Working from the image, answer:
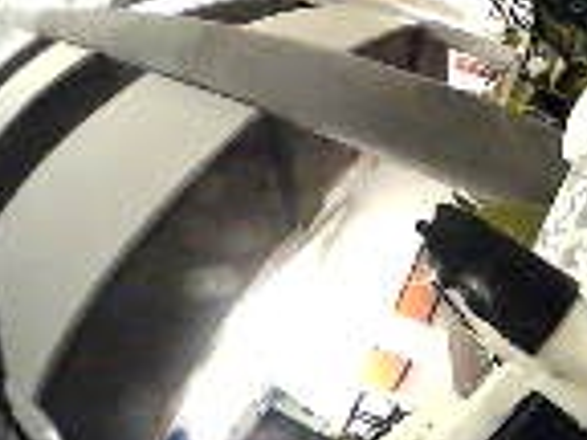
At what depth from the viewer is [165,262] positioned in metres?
2.034

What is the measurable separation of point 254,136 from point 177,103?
689 mm

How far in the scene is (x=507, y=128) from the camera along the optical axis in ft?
4.817

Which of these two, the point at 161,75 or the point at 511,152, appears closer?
the point at 511,152

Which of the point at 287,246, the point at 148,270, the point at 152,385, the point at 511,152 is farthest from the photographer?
the point at 287,246

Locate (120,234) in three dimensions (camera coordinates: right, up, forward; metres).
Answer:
(-0.992, -0.098, 1.727)

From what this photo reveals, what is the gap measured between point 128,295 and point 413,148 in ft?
6.477

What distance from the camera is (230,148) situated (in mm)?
2055

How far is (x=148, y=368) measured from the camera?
233.6 cm

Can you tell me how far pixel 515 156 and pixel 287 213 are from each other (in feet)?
7.092

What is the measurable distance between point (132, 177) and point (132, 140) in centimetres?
34.6

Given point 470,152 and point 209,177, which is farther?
point 209,177

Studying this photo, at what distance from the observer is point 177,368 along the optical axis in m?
2.699

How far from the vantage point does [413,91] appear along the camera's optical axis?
1667 mm

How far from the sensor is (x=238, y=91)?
218.0cm

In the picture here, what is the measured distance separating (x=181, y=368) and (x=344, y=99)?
2680 millimetres

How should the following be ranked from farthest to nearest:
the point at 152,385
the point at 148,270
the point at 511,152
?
the point at 152,385 → the point at 148,270 → the point at 511,152

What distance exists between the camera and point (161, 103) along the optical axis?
230.5 cm

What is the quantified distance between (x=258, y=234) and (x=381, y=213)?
2867 mm

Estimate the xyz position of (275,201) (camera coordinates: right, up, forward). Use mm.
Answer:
(-170, 161, 2845)

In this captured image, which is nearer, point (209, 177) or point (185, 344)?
point (209, 177)

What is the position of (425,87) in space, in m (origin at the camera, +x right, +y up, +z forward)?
(0.774, 0.801, 1.642)

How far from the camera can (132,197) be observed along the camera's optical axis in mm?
1847
